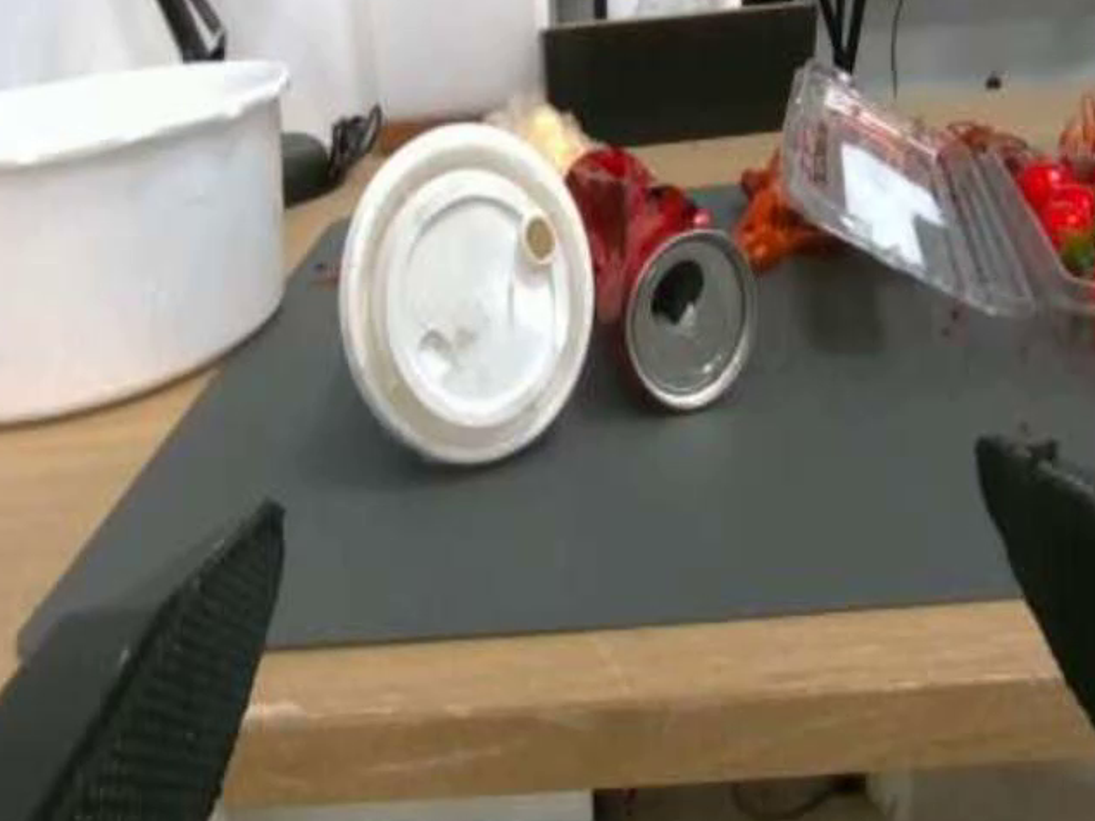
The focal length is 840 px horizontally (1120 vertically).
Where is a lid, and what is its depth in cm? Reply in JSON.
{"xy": [466, 292], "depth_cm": 28.3}
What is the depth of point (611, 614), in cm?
23.3
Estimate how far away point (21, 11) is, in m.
0.79
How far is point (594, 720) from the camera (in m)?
0.21
